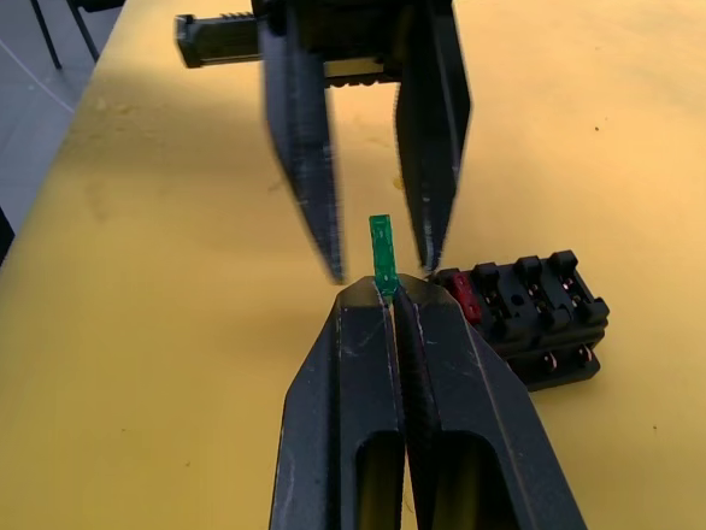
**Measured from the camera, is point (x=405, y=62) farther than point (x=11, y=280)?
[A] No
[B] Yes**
[A] No

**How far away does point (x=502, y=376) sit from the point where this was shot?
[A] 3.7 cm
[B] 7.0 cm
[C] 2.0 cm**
[B] 7.0 cm

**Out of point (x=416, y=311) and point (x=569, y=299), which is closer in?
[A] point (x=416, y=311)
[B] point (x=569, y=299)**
[A] point (x=416, y=311)

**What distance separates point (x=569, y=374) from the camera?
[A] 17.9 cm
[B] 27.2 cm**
[A] 17.9 cm

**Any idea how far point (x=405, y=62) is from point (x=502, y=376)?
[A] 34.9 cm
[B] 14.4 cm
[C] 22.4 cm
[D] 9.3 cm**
[D] 9.3 cm

